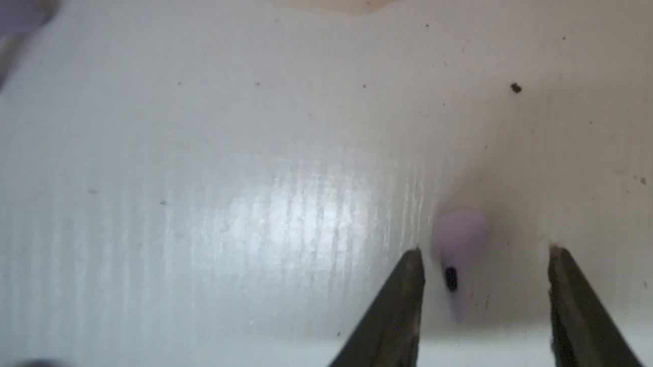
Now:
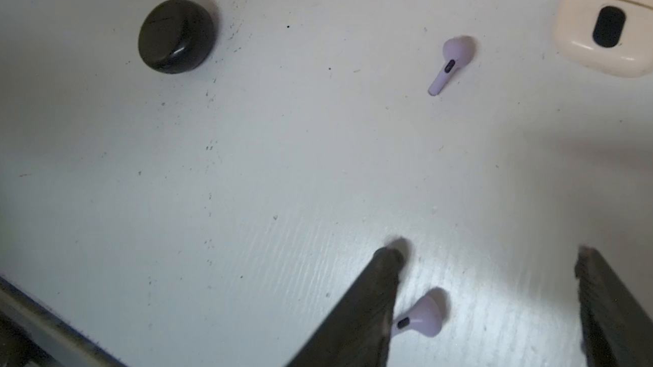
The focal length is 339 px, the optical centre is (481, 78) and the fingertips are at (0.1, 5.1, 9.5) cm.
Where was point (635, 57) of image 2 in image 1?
out of view
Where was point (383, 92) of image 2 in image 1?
out of view
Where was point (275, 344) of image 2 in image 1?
out of view
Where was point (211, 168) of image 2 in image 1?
out of view
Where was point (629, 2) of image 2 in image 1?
out of view
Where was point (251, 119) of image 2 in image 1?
out of view
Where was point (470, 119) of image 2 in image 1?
[88, 127]
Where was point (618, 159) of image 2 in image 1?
[367, 144]
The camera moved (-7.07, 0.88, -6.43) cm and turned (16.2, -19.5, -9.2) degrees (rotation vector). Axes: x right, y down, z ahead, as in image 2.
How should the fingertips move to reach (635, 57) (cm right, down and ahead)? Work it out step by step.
In image 1: out of view, so can't triangulate
Depth by eye ≈ 15.4 cm
Right of the camera = (x - centre x) * depth / focal length = (635 - 481) * 15.4 / 339 = 7.0 cm
Down from the camera = (y - centre y) * depth / focal length = (57 - 78) * 15.4 / 339 = -1.0 cm
From the fingertips = (right, down, depth) - fingertips = (7.0, -1.0, 15.4) - (0.1, 5.1, 9.5) = (6.9, -6.1, 5.9) cm
Between the fingers? no
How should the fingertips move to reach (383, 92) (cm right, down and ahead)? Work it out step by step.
In image 1: out of view, so can't triangulate
Depth by eye ≈ 20.0 cm
Right of the camera = (x - centre x) * depth / focal length = (383 - 481) * 20.0 / 339 = -5.8 cm
Down from the camera = (y - centre y) * depth / focal length = (92 - 78) * 20.0 / 339 = 0.8 cm
From the fingertips = (right, down, depth) - fingertips = (-5.8, 0.8, 20.0) - (0.1, 5.1, 9.5) = (-5.9, -4.3, 10.5) cm
Between the fingers? no
